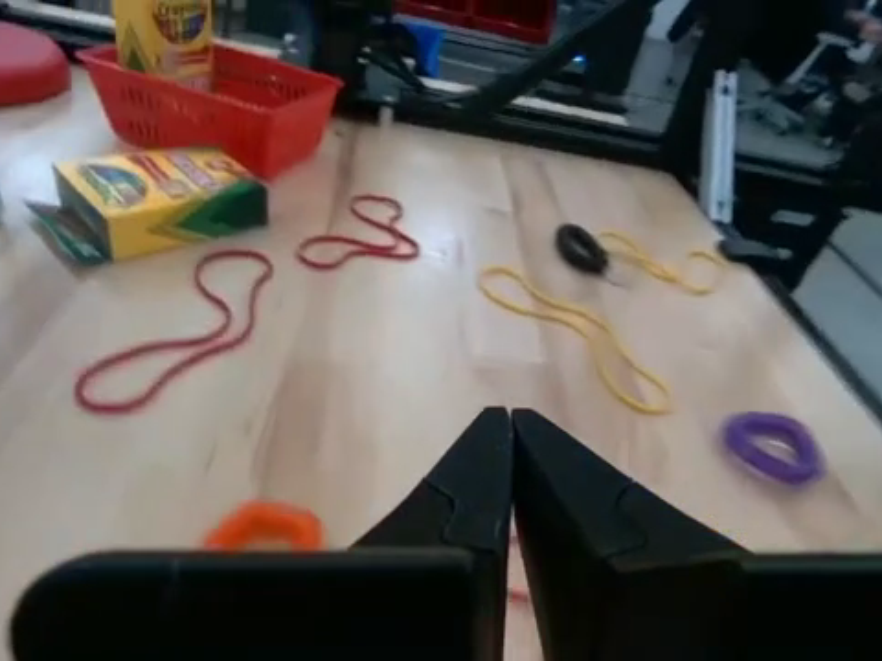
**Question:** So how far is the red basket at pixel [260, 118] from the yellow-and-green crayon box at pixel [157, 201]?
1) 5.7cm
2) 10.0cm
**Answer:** 2) 10.0cm

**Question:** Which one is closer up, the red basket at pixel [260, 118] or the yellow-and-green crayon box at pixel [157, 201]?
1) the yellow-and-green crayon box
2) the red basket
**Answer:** 1) the yellow-and-green crayon box

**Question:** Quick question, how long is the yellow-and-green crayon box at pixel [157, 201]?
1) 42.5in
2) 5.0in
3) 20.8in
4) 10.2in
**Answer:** 2) 5.0in

